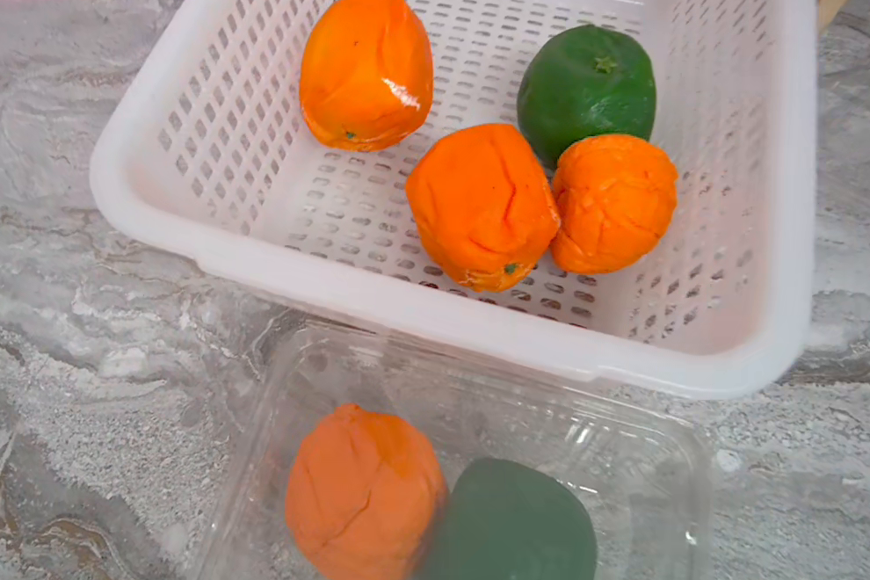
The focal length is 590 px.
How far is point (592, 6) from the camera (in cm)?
40.9
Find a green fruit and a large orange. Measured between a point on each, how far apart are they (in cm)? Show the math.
Green fruit: pixel (590, 89), depth ≈ 29.9 cm
Large orange: pixel (367, 67), depth ≈ 30.1 cm
Difference across the image ≈ 11.3 cm
Depth difference = 30.1 - 29.9 = 0.2 cm
Total distance = √(difference across the image² + depth difference²) = √(11.3² + 0.2²) = 11.3 cm
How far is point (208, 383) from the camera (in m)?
0.305
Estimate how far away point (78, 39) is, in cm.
42.6
